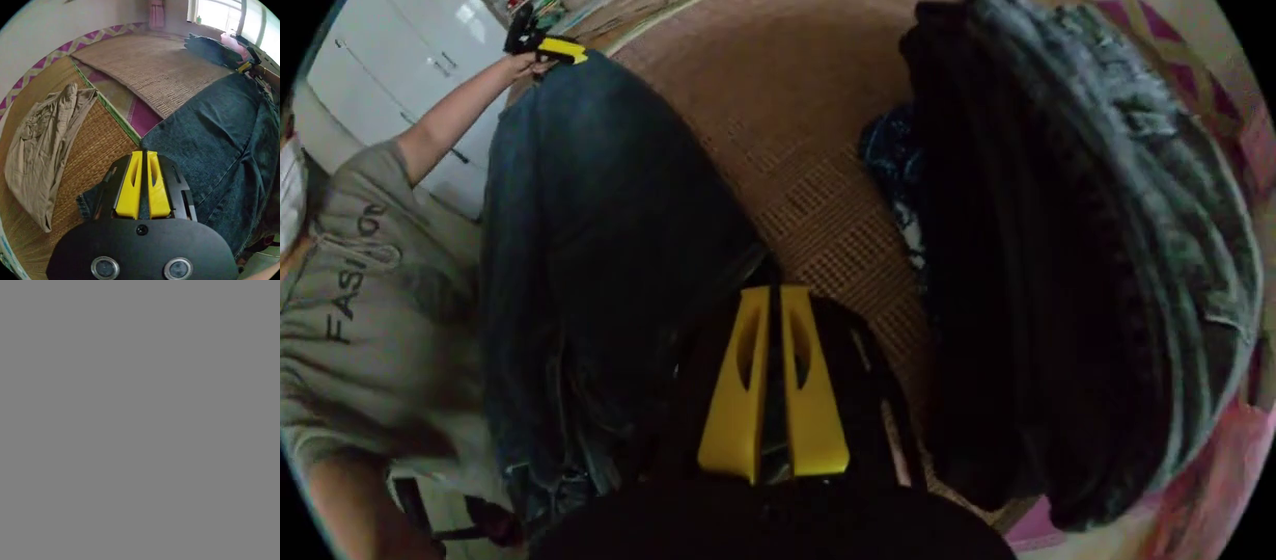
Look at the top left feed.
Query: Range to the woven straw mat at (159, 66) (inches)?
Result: 15.8
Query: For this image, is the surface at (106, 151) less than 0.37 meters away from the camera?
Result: yes
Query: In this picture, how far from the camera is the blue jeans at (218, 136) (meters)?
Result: 0.215
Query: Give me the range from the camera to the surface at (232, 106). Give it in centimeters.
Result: 26.2
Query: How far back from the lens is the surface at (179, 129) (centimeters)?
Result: 22.9
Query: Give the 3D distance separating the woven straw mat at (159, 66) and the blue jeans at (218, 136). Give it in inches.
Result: 15.2
